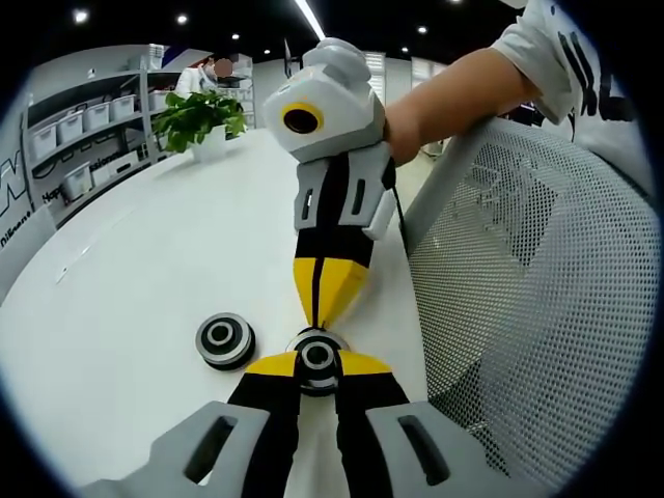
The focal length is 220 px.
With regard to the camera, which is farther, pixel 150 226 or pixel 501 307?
pixel 150 226

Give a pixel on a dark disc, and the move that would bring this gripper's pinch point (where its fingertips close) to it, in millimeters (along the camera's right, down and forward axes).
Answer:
(226, 342), offset (-69, 0, 9)

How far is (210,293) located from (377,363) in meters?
0.163

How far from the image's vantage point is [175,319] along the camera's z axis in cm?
15.8

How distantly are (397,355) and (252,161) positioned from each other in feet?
2.064

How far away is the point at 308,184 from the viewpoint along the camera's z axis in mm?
169

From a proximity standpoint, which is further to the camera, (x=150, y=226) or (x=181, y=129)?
(x=181, y=129)

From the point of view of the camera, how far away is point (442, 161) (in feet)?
0.783

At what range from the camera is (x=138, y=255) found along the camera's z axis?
0.753ft

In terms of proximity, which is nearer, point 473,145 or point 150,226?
point 473,145

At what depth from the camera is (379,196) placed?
0.131m

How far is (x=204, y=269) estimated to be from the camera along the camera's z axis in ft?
0.695

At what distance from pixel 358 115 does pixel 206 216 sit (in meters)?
0.287

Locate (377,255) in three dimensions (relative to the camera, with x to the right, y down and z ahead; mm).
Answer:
(54, 2, 232)

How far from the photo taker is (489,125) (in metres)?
0.166

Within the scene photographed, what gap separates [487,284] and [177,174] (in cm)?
80.5

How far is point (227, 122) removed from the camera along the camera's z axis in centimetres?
63.4

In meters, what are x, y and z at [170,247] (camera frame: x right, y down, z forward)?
(-0.212, -0.008, 0.244)
